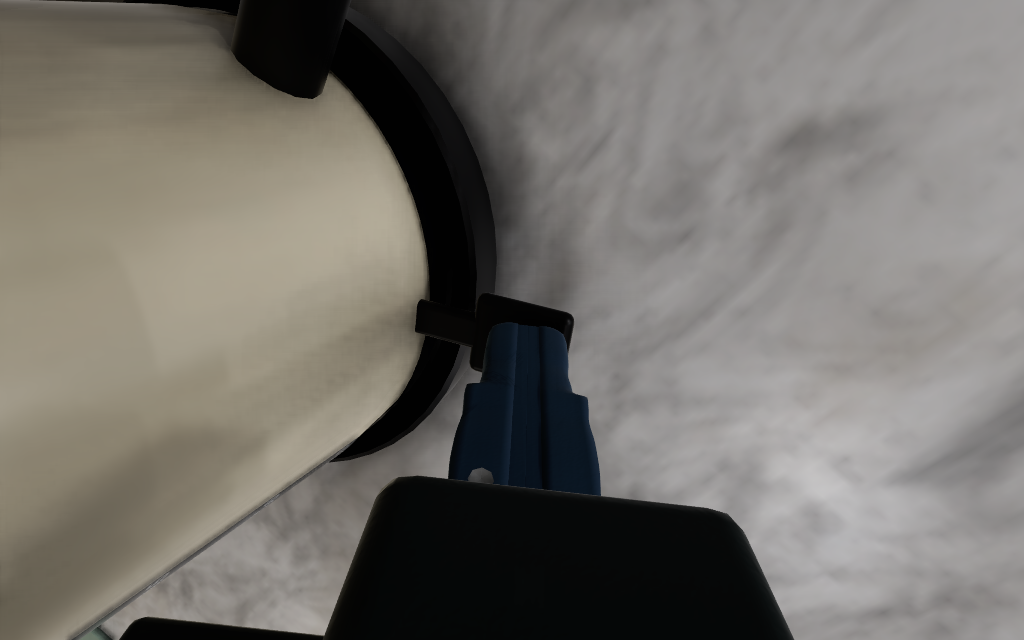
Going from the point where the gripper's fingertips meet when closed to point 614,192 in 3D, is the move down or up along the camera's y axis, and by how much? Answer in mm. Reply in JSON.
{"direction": "up", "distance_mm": 50}

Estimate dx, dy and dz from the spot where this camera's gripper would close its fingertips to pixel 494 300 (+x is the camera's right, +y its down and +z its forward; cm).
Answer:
(-0.9, -1.5, 0.2)

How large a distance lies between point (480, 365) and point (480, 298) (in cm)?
2.1

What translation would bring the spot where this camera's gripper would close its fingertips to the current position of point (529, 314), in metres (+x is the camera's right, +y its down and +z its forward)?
(0.001, -0.011, 0.000)

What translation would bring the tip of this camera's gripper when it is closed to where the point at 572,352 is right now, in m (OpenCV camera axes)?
(0.018, 0.003, 0.045)

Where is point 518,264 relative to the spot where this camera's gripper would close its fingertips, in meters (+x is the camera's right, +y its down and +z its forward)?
(-0.001, -0.029, 0.040)

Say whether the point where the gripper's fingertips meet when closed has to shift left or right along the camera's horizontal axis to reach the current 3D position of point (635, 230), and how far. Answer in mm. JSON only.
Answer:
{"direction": "right", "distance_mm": 37}

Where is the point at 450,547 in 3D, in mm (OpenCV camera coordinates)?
(-4, 16, 42)

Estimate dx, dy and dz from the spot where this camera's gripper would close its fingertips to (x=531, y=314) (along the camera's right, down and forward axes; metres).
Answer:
(0.002, -0.011, 0.000)

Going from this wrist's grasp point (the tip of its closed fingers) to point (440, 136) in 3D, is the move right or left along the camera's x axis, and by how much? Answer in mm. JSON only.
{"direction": "left", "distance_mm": 26}

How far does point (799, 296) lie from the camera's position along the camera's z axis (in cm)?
18.3

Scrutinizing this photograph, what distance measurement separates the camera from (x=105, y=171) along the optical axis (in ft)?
0.334

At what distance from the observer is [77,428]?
0.091m

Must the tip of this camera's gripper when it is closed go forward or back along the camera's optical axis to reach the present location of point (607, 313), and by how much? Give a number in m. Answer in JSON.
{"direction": "forward", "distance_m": 0.036}

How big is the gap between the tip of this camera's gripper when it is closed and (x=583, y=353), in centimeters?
4.9

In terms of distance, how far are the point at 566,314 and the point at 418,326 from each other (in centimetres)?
4.7

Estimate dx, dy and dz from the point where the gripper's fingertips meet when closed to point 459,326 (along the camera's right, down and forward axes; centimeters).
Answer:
(-2.0, -0.7, 0.9)

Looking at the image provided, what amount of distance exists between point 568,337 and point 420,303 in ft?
0.155

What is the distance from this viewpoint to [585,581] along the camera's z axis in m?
0.041

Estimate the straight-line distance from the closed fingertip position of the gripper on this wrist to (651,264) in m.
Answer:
0.057
